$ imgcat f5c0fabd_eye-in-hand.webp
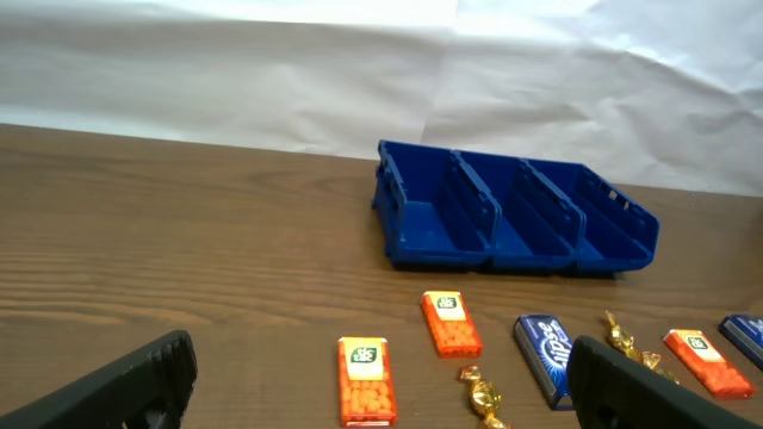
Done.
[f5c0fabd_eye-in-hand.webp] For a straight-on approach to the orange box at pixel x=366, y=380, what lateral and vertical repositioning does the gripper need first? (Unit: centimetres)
left 1.3, then down 14.9
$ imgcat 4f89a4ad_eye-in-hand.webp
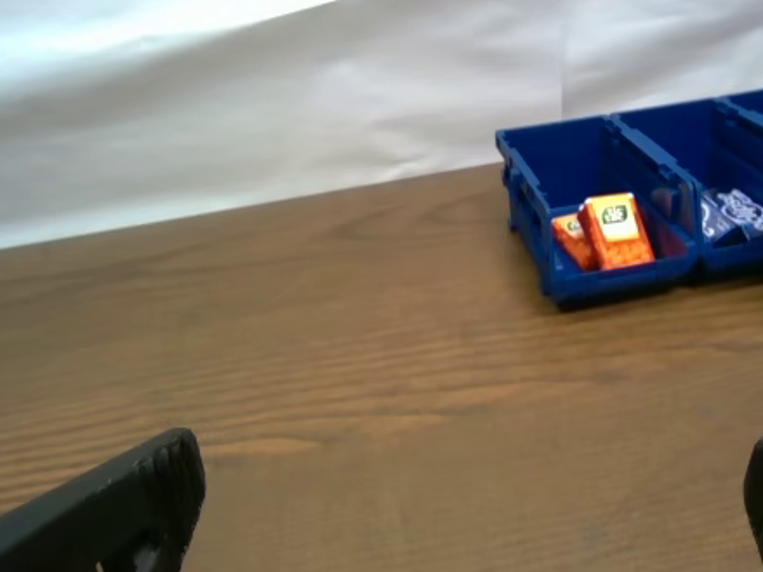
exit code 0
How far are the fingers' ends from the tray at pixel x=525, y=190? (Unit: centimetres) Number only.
32.2
